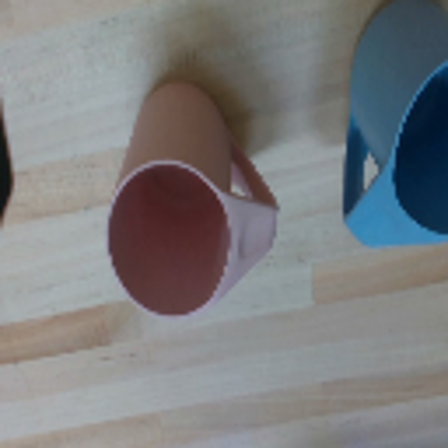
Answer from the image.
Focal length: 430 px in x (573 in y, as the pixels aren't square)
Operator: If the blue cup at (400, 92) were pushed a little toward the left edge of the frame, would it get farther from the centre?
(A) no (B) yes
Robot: A
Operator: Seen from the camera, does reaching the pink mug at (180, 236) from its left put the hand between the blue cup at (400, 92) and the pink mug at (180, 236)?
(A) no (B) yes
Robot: A
